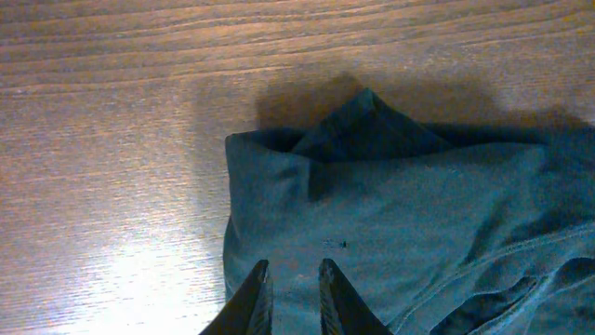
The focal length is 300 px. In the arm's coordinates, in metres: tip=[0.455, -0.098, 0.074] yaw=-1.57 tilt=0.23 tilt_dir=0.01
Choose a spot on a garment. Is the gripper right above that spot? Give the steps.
Garment: pixel (444, 209)
Where the gripper would land: (296, 231)
Offset right in the image: about 0.065 m
Offset up in the image: about 0.007 m
Image right, in the arm's axes = (cos(yaw), sin(yaw)) = (cos(-1.57), sin(-1.57)) = (0.001, -1.000)
Image up, in the arm's axes = (-sin(yaw), cos(yaw)) = (1.000, 0.001)
Move = offset right * image right + offset up * image up = 0.065 * (0.001, -1.000) + 0.007 * (1.000, 0.001) = (0.007, -0.065) m
New position = tip + move = (0.455, -0.098) + (0.007, -0.065) = (0.462, -0.163) m
Distance to move = sqrt(0.007^2 + (-0.065)^2) = 0.065 m
Lined up (within 0.02 m)? 0.065 >= 0.02, so no
